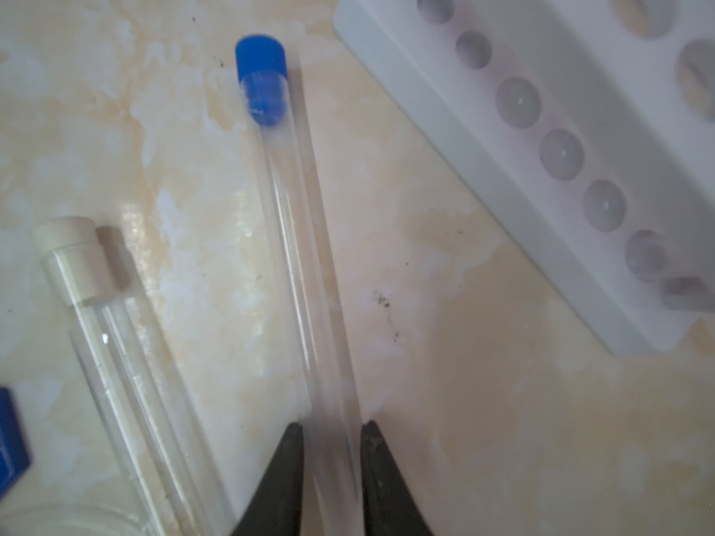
Input: Estimate the distance from the camera to the spot at (133, 424).
Output: 0.088 meters
Input: Checking: how far is the spot at (351, 325) from my camera right now?
Output: 0.102 meters
Input: What depth would a depth sensor at the camera report for the spot at (242, 395)?
Output: 0.094 meters
Input: Estimate depth: the spot at (115, 157).
Output: 0.090 meters
Input: how far away is the spot at (275, 509) from the camera in this shot
Output: 0.061 meters
Input: How far is the spot at (373, 119) away from the spot at (115, 157)?
Output: 0.087 meters
